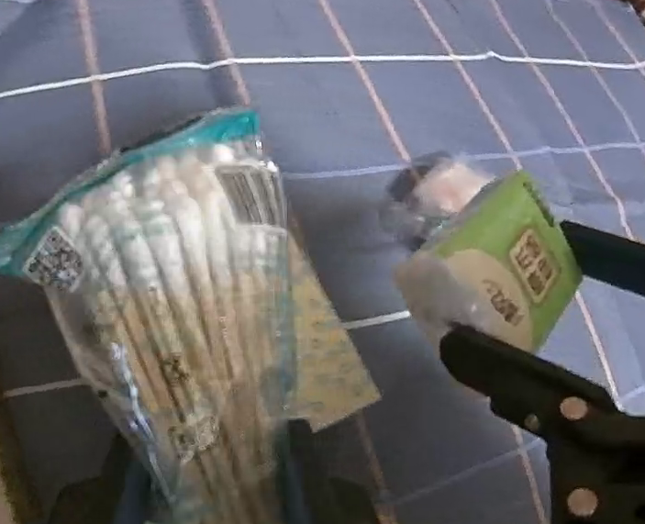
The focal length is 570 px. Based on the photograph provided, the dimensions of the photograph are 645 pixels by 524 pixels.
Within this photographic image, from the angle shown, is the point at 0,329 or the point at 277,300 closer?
the point at 277,300

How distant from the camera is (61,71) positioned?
1.025 ft

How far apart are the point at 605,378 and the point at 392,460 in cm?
16.8

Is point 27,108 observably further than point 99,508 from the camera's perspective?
Yes

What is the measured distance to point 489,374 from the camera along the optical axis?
154mm

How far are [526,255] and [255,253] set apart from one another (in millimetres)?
106

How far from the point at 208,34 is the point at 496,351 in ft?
0.990

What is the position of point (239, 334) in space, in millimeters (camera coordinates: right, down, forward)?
(-15, 13, 99)

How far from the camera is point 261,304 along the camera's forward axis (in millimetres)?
105

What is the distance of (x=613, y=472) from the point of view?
0.115 metres

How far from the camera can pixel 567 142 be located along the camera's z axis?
419 mm

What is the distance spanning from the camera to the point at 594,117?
17.64 inches

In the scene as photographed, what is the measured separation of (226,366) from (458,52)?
401 mm

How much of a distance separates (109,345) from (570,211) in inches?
14.64

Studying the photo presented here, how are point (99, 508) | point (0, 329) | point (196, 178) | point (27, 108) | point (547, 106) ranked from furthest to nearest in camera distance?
1. point (547, 106)
2. point (27, 108)
3. point (0, 329)
4. point (196, 178)
5. point (99, 508)

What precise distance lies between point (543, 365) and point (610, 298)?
26.5cm

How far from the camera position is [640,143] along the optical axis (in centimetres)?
45.9

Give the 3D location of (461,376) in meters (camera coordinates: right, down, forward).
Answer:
(0.042, 0.033, 0.161)

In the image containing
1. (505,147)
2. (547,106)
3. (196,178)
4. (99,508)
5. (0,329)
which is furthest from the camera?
(547,106)

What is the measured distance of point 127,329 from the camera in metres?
0.088

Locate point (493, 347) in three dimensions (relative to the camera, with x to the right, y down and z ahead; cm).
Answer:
(4.9, 2.3, 15.3)

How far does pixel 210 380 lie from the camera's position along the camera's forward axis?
93mm
